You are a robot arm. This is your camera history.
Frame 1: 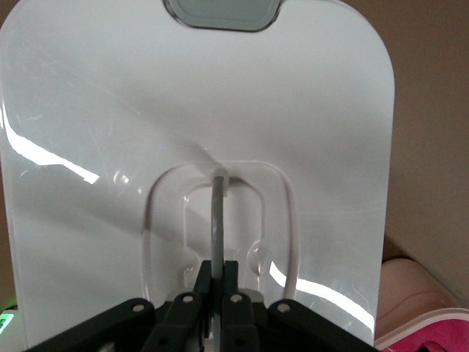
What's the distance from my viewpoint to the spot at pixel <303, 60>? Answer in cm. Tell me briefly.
Roughly 19.1 cm.
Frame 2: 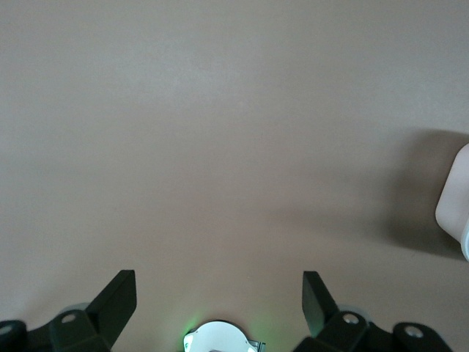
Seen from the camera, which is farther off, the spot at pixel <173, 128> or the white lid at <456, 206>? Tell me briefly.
Looks like the spot at pixel <173, 128>.
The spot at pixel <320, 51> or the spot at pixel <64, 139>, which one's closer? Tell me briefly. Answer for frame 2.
Closer: the spot at pixel <320, 51>
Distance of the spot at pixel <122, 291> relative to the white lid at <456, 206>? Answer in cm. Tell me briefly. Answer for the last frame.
They're about 53.5 cm apart.
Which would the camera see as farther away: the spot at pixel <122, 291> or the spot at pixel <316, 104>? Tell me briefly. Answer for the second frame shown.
The spot at pixel <316, 104> sits farther back.
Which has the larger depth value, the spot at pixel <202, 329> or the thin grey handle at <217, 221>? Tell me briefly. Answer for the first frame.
the thin grey handle at <217, 221>
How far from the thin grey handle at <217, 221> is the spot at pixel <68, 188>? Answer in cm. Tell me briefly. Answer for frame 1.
Around 10.7 cm.
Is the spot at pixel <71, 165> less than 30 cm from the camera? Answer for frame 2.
No
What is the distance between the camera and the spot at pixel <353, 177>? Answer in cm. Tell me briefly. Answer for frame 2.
That's 55.8 cm.
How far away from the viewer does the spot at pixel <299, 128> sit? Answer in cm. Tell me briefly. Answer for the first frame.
Approximately 20.1 cm.
